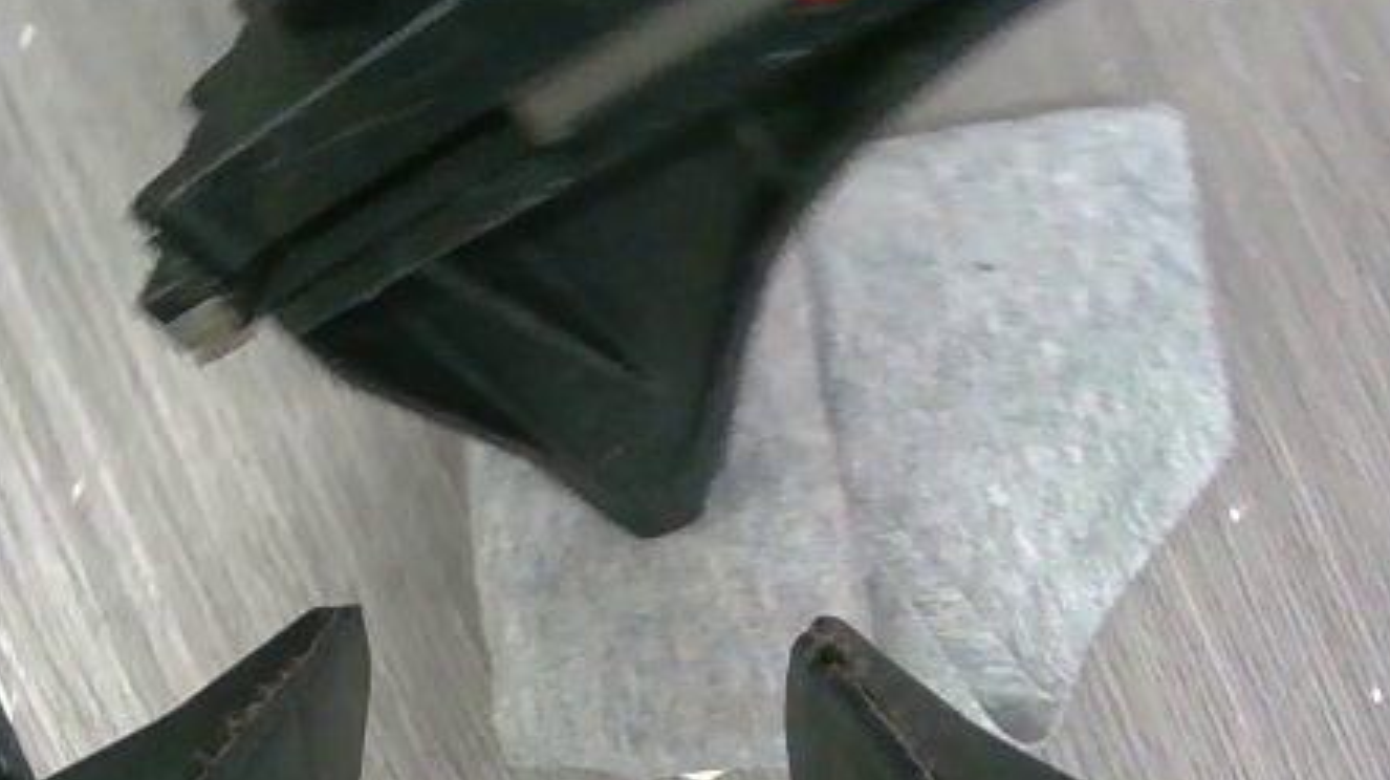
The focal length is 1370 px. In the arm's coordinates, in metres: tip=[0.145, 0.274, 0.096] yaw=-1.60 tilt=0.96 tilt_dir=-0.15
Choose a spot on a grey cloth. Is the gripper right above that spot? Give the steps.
Grey cloth: at (985, 404)
Where the gripper would land: (493, 619)
Gap right in the image ≈ 0.089 m
Gap up in the image ≈ 0.038 m
Image right, in the arm's axes = (cos(yaw), sin(yaw)) = (cos(-1.60), sin(-1.60)) = (-0.029, -1.000)
Image up, in the arm's axes = (-sin(yaw), cos(yaw)) = (1.000, -0.029)
Move = gap right × image right + gap up × image up = 0.089 × (-0.029, -1.000) + 0.038 × (1.000, -0.029) = (0.035, -0.090) m
Goal = tip + move = (0.145, 0.274) + (0.035, -0.090) = (0.180, 0.184) m
Distance to move = √(0.035² + (-0.090)²) = 0.097 m
Lined up (within 0.02 m)? 0.097 ≥ 0.02, so no
